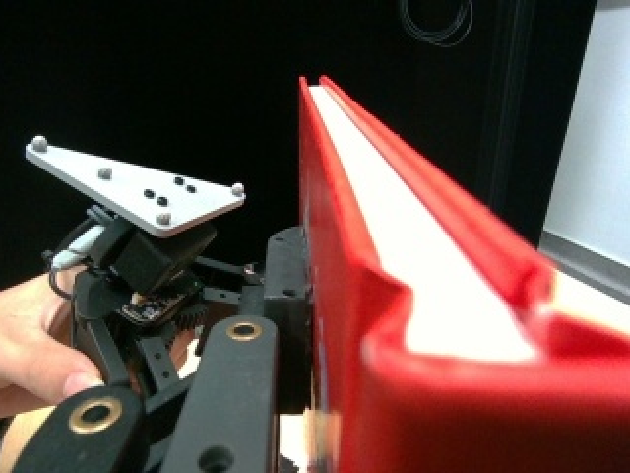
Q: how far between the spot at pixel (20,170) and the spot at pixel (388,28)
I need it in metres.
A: ~1.16 metres
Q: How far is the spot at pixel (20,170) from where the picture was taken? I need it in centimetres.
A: ~106 centimetres
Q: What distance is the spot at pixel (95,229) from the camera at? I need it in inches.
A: ~7 inches
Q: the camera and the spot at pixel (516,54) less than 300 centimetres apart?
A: Yes
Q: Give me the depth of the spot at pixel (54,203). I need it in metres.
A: ~1.13 metres
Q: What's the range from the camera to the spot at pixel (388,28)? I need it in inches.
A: ~54 inches
